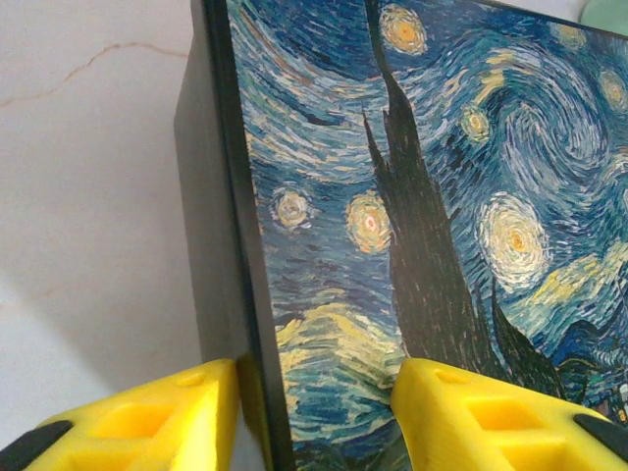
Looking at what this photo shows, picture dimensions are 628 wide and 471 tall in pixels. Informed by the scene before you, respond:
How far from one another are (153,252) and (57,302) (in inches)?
1.44

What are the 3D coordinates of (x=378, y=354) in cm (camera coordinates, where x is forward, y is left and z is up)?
(9.0, -1.5, -2.8)

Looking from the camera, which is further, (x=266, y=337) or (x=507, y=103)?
(x=507, y=103)

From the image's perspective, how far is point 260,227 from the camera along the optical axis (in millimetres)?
85

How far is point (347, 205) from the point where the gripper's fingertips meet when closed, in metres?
0.04

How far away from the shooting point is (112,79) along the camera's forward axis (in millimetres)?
158

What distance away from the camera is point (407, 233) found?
10.1 centimetres

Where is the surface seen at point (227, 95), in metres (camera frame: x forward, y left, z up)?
(0.087, 0.020, 0.031)

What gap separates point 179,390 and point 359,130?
0.241 ft

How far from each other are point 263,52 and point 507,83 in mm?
86

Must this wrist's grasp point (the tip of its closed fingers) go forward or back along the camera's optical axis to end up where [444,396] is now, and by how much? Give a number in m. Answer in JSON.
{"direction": "back", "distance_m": 0.023}

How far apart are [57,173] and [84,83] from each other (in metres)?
0.04

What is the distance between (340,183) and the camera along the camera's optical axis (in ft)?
0.31

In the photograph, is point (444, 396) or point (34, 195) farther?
point (34, 195)

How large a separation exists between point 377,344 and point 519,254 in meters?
0.06

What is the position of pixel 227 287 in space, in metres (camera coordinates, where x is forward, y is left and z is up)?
(0.094, 0.021, -0.013)

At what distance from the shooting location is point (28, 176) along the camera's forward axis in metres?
0.14

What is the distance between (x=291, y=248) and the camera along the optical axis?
8.7cm

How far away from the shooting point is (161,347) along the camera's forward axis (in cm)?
14.7

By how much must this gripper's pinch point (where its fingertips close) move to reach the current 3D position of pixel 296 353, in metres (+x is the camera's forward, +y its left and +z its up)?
(-0.011, 0.006, 0.009)

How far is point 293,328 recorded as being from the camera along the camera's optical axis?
0.08m

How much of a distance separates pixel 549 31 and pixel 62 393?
0.22m

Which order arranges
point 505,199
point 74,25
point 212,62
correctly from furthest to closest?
1. point 74,25
2. point 505,199
3. point 212,62

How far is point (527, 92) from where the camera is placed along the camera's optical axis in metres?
0.13

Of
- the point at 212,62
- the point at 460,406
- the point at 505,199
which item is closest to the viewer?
the point at 460,406

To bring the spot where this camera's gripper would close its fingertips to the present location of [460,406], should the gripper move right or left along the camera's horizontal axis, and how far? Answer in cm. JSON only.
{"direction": "right", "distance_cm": 2.4}

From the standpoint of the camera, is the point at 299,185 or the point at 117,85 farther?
the point at 117,85
